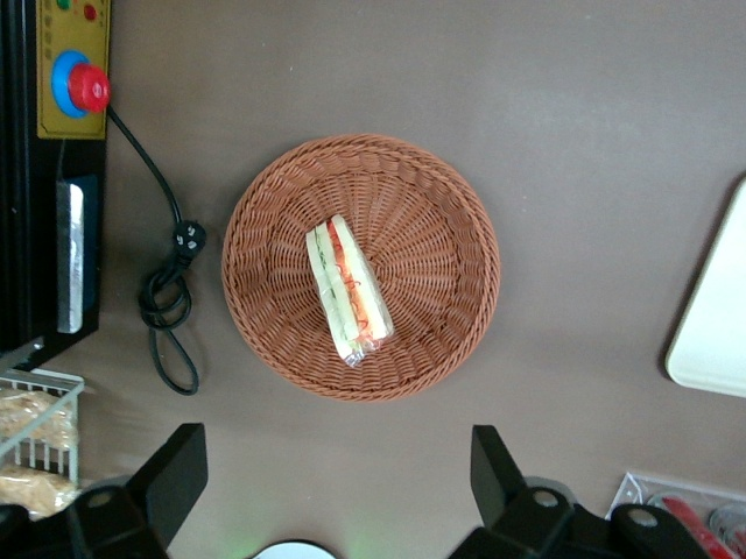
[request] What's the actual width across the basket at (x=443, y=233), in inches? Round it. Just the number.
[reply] 11
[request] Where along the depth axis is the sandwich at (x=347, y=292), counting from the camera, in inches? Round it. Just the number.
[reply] 17
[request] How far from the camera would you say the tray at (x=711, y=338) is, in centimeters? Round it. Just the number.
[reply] 54
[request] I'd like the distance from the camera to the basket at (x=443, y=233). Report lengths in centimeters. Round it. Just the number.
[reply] 50
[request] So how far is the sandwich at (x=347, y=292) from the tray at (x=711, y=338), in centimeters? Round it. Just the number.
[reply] 44
